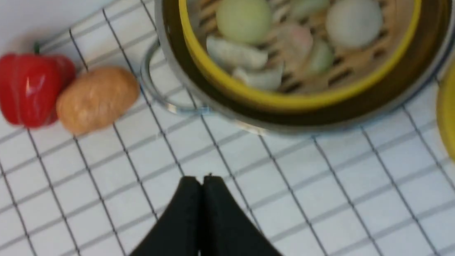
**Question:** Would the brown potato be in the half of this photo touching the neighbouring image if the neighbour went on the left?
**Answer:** yes

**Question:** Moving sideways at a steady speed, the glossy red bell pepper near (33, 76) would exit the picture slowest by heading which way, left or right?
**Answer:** right

